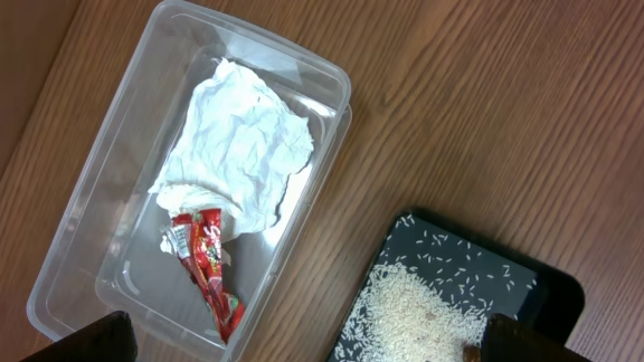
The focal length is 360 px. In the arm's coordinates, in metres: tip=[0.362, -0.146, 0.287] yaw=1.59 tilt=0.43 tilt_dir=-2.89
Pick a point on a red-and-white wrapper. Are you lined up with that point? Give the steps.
Red-and-white wrapper: pixel (208, 263)
Spot straight below the gripper: (337, 230)
Error right in the image: about -0.125 m
Error up in the image: about -0.029 m
Image right, in the arm's axes = (cos(yaw), sin(yaw)) = (cos(1.59), sin(1.59)) = (-0.019, 1.000)
Image up, in the arm's axes = (-sin(yaw), cos(yaw)) = (-1.000, -0.019)
Move = error right * image right + error up * image up = -0.125 * (-0.019, 1.000) + (-0.029) * (-1.000, -0.019) = (0.031, -0.124) m
Target = tip + move = (0.362, -0.146) + (0.031, -0.124) = (0.393, -0.270) m
Length of the move = sqrt(0.031^2 + (-0.124)^2) = 0.128 m
Lined up (within 0.02 m)? 0.128 >= 0.02, so no
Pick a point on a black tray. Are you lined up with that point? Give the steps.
Black tray: pixel (533, 278)
Spot straight below the gripper: (337, 230)
Error right in the image: about 0.196 m
Error up in the image: about -0.045 m
Image right, in the arm's axes = (cos(yaw), sin(yaw)) = (cos(1.59), sin(1.59)) = (-0.019, 1.000)
Image up, in the arm's axes = (-sin(yaw), cos(yaw)) = (-1.000, -0.019)
Move = error right * image right + error up * image up = 0.196 * (-0.019, 1.000) + (-0.045) * (-1.000, -0.019) = (0.041, 0.197) m
Target = tip + move = (0.362, -0.146) + (0.041, 0.197) = (0.403, 0.051) m
Length of the move = sqrt(0.041^2 + 0.197^2) = 0.201 m
Lined up (within 0.02 m)? 0.201 >= 0.02, so no
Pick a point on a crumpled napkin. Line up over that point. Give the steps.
Crumpled napkin: pixel (242, 145)
Spot straight below the gripper: (337, 230)
Error right in the image: about -0.098 m
Error up in the image: about 0.089 m
Image right, in the arm's axes = (cos(yaw), sin(yaw)) = (cos(1.59), sin(1.59)) = (-0.019, 1.000)
Image up, in the arm's axes = (-sin(yaw), cos(yaw)) = (-1.000, -0.019)
Move = error right * image right + error up * image up = -0.098 * (-0.019, 1.000) + 0.089 * (-1.000, -0.019) = (-0.087, -0.100) m
Target = tip + move = (0.362, -0.146) + (-0.087, -0.100) = (0.275, -0.246) m
Length of the move = sqrt((-0.087)^2 + (-0.100)^2) = 0.133 m
Lined up to begin with (within 0.02 m)? 0.133 >= 0.02, so no
